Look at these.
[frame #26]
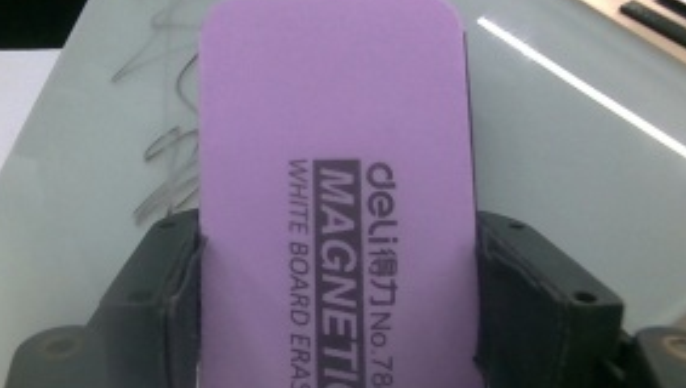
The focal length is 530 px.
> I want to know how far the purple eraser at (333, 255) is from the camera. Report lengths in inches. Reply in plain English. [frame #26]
It's roughly 3.6 inches from the lens.
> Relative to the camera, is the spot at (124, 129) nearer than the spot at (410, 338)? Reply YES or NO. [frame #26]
NO
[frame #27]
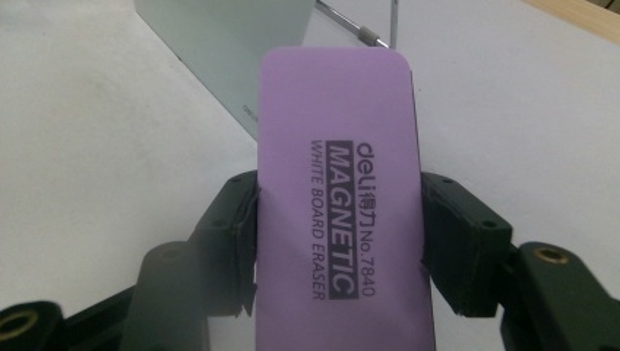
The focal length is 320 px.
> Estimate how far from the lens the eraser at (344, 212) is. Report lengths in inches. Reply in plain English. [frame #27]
Depth: 3.6 inches.
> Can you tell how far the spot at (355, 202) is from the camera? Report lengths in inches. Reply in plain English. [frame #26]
Maybe 3.7 inches.
